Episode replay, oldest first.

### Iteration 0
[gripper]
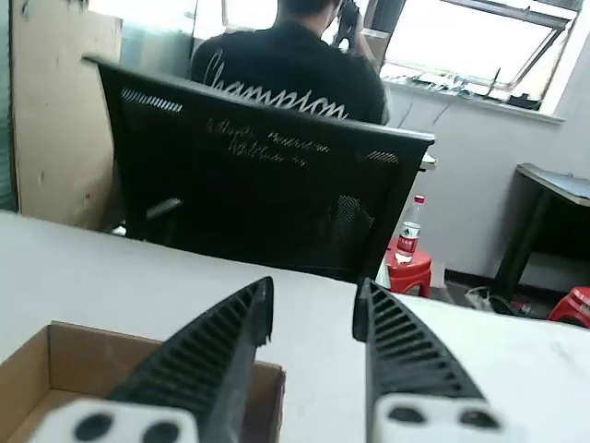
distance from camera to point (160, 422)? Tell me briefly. The scene depth at point (160, 422) is 2.9 inches.
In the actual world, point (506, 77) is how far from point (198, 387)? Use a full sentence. Point (198, 387) lies at a distance from point (506, 77) of about 90.1 inches.
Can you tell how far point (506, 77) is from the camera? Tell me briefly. The photo places point (506, 77) at a depth of 78.7 inches.
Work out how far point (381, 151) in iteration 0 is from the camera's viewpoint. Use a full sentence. Point (381, 151) in iteration 0 lies at roughly 24.2 inches from the camera.
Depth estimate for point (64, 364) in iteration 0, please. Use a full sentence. Relative to the camera, point (64, 364) in iteration 0 sits at a depth of 12.6 inches.

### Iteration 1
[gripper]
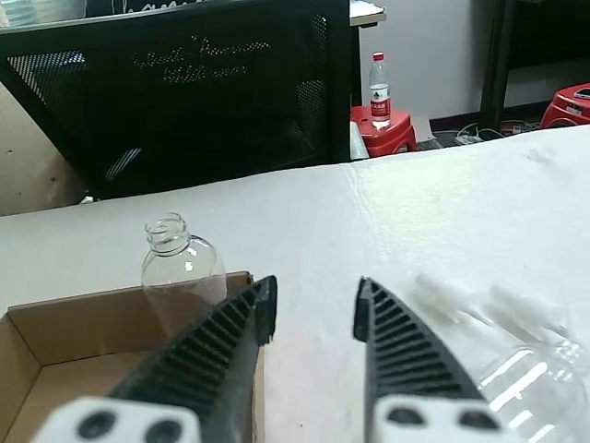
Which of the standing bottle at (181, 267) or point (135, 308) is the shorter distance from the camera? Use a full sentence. The nearer to the camera, of the standing bottle at (181, 267) and point (135, 308), is the standing bottle at (181, 267).

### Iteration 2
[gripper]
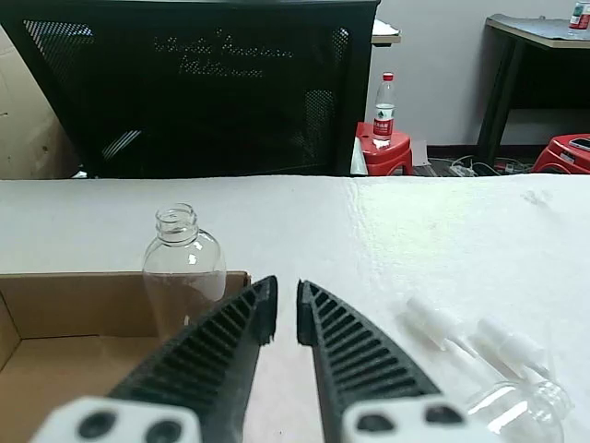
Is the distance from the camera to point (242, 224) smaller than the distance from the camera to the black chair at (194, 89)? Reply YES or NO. YES.
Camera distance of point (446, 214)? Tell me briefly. Point (446, 214) is at a depth of 19.3 inches.
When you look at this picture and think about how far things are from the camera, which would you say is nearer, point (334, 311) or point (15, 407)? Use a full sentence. Point (334, 311) and point (15, 407) differ in depth, and the closer of them is point (334, 311).
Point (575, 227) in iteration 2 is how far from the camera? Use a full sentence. Along the camera's viewing axis, point (575, 227) in iteration 2 is 18.5 inches out.

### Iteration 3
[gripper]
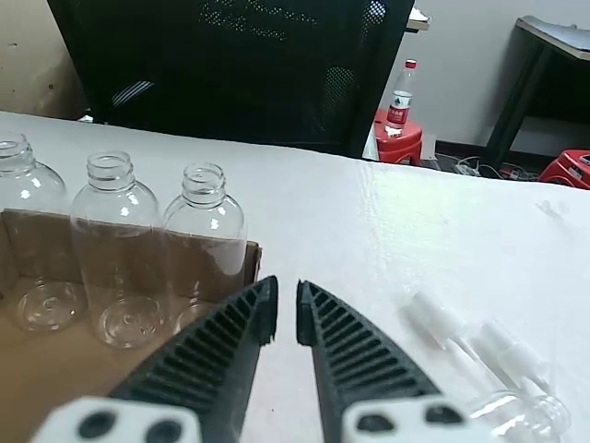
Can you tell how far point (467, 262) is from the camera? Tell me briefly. The camera sees point (467, 262) at a depth of 15.9 inches.

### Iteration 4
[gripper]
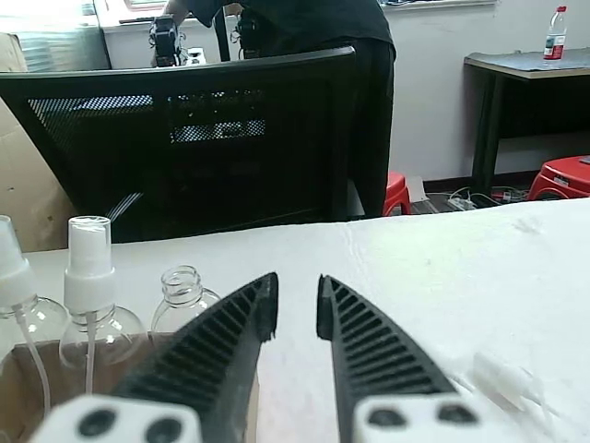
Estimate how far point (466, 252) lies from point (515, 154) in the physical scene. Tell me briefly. The Euclidean distance from point (515, 154) to point (466, 252) measures 75.5 inches.
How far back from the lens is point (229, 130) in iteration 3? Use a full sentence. The distance between the camera and point (229, 130) in iteration 3 comes out to 24.7 inches.

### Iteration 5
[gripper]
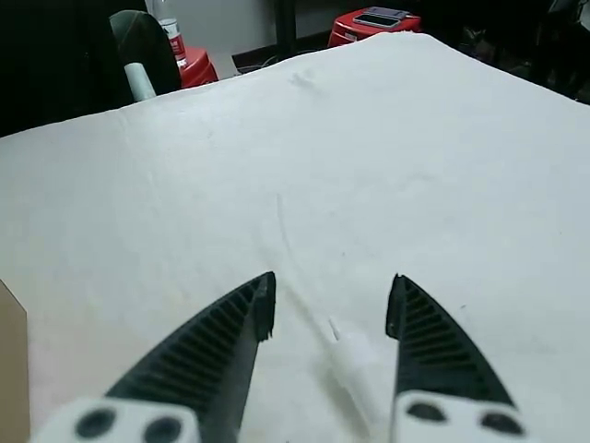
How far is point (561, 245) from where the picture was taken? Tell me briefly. The scene depth at point (561, 245) is 11.2 inches.
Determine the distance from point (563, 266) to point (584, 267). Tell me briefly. The distance from point (563, 266) to point (584, 267) is 0.5 inches.
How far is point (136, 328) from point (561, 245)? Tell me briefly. From point (136, 328) to point (561, 245) it is 11.2 inches.
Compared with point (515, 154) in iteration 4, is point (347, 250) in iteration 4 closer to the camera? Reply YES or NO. YES.
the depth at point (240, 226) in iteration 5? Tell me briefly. The depth of point (240, 226) in iteration 5 is 12.3 inches.
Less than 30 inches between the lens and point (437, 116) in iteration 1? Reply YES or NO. NO.
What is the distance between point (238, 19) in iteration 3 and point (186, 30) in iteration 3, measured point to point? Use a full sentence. The real-world distance between point (238, 19) in iteration 3 and point (186, 30) in iteration 3 is approximately 2.9 inches.
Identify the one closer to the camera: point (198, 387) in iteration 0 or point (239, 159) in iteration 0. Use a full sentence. Depth-wise, of point (198, 387) in iteration 0 and point (239, 159) in iteration 0, the nearer is point (198, 387) in iteration 0.
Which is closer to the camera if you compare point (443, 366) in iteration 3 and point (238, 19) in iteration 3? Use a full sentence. Between point (443, 366) in iteration 3 and point (238, 19) in iteration 3, the one that comes first in depth is point (443, 366) in iteration 3.
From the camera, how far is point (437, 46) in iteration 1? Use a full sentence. The camera is separated from point (437, 46) in iteration 1 by 64.1 inches.
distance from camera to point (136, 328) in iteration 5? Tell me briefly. The scene depth at point (136, 328) in iteration 5 is 10.3 inches.
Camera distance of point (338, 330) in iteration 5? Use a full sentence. Seen from the camera, point (338, 330) in iteration 5 lies at a depth of 9.6 inches.
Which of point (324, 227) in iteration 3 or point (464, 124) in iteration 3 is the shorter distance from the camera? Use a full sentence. Comparing point (324, 227) in iteration 3 and point (464, 124) in iteration 3, the smaller distance from the camera belongs to point (324, 227) in iteration 3.
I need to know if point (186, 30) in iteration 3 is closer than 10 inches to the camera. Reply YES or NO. NO.
